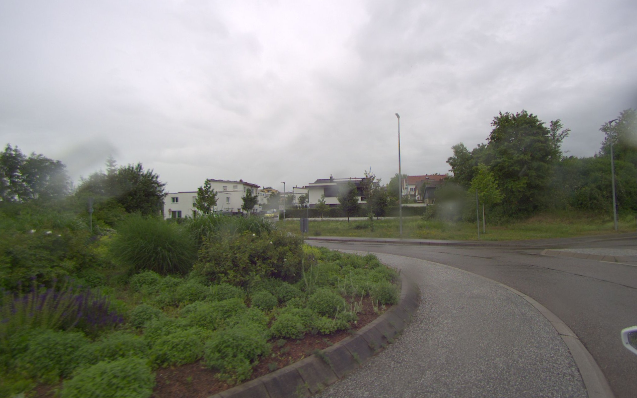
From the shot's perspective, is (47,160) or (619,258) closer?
(619,258)

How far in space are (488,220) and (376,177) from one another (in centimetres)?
1286

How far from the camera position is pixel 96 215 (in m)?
29.5

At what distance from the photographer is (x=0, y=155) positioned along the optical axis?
114ft

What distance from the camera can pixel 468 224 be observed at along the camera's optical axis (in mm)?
32550

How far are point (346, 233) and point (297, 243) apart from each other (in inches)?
755

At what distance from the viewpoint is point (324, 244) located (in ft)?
36.8

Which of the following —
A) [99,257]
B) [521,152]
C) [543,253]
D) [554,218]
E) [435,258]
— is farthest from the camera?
[521,152]

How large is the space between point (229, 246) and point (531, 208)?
3305 cm

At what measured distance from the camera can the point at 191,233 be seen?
736 centimetres

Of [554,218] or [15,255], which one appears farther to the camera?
[554,218]

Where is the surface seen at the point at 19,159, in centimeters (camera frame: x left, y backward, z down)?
(3145, -3404, -422)

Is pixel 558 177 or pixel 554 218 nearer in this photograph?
pixel 554 218

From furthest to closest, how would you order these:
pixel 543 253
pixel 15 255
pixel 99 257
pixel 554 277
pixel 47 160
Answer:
1. pixel 47 160
2. pixel 543 253
3. pixel 554 277
4. pixel 99 257
5. pixel 15 255

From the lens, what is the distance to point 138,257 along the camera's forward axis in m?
6.08

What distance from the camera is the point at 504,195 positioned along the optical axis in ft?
102

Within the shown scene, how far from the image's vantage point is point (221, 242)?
5804 mm

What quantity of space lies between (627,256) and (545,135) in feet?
74.4

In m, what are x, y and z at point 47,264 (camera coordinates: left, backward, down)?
(4.21, -5.03, 0.93)

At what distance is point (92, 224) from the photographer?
25101 millimetres

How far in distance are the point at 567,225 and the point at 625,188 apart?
9285 mm

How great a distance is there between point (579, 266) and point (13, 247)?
12911 millimetres

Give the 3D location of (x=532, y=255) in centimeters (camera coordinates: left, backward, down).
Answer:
(-777, -1201, 191)
